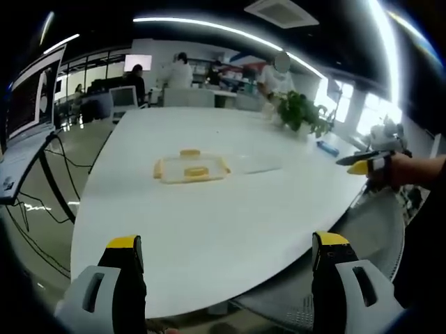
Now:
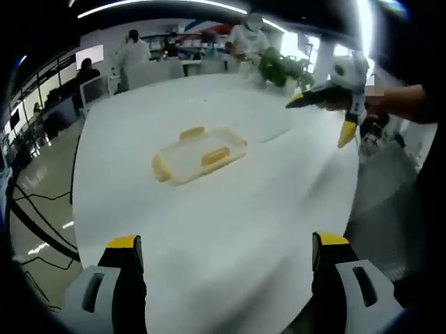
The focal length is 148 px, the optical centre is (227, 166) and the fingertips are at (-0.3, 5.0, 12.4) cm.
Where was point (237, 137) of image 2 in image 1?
[223, 164]
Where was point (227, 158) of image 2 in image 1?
[206, 176]
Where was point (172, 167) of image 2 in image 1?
[164, 171]
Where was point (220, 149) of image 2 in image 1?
[200, 168]
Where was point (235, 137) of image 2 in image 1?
[221, 164]
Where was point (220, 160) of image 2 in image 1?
[199, 176]
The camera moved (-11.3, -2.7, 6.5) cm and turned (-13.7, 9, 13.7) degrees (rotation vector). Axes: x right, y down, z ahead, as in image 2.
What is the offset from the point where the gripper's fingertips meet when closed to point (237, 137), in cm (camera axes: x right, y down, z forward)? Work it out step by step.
Match in image 1: (223, 164)
Lens distortion: small
Without the rotation = (223, 164) rotated by (13.7, -9, -13.7) degrees = (194, 132)
Shift in x = 194 - 237 = -43 px
Pixels from centre = 194 - 227 = -33 px
Depth = (focal length * move right - pixels from centre * move ahead) / shift = (148 * (-11.3) - (-33) * 6.5) / (-43) = (-1672.4 - (-214.5)) / (-43) = -1457.9 / (-43) = 33.9 cm
Right of the camera: about 2.4 cm
Down from the camera: about -6.9 cm
Offset = (right, down, depth) - fingertips = (2.4, -6.9, 33.9) - (-0.3, 5.0, 12.4) = (2.7, -11.9, 21.5) cm
Between the fingers? no
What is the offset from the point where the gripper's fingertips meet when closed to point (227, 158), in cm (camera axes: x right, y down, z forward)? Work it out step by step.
Match in image 1: (206, 176)
Lens distortion: small
Without the rotation = (206, 176) rotated by (13.7, -9, -13.7) degrees = (180, 148)
Shift in x = 180 - 227 = -47 px
Pixels from centre = 180 - 227 = -47 px
Depth = (focal length * move right - pixels from centre * move ahead) / shift = (148 * (-11.3) - (-47) * 6.5) / (-47) = (-1672.4 - (-305.5)) / (-47) = -1366.9 / (-47) = 29.1 cm
Right of the camera = (x - centre x) * depth / focal length = (227 - 227) * 29.1 / 148 = 0.0 cm
Down from the camera = (y - centre y) * depth / focal length = (158 - 166) * 29.1 / 148 = -1.6 cm
Offset = (right, down, depth) - fingertips = (0.0, -1.6, 29.1) - (-0.3, 5.0, 12.4) = (0.3, -6.6, 16.7) cm
Between the fingers? no
